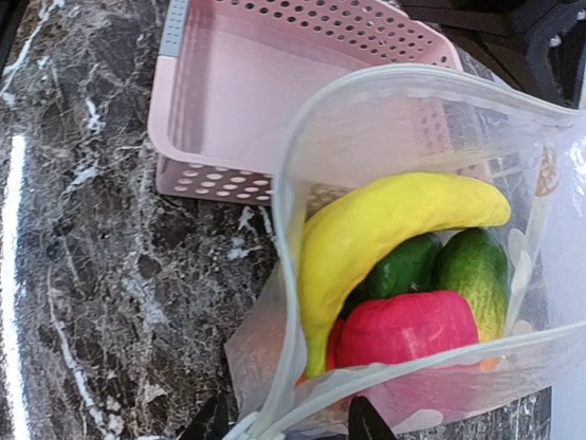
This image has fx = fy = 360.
Next: the point at <557, 96> or the point at <400, 30>, which is closer to the camera?
Answer: the point at <557, 96>
what depth is the point at <207, 144> at
Use inches. Roughly is fine.
Answer: Roughly 11 inches.
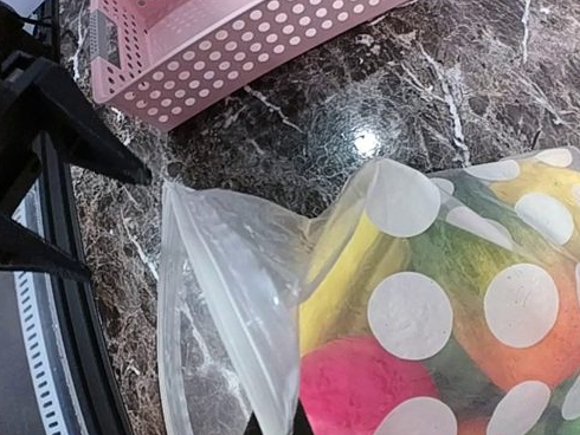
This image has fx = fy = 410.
Next: the point at <393, 315> or the point at <263, 187>, which is closer to the camera?
Answer: the point at <393, 315>
what depth is the point at <188, 132> at
Use inches. Roughly is fine.
Answer: Roughly 14 inches.
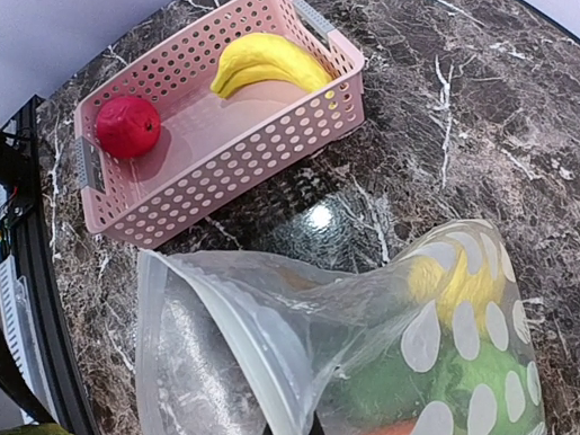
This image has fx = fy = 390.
Next: the point at <41, 267> or the point at <295, 53>, which is closer to the camera?
Answer: the point at <295, 53>
what depth is the point at <378, 86> at
Use inches. Roughly is fine.
Answer: Roughly 16 inches.
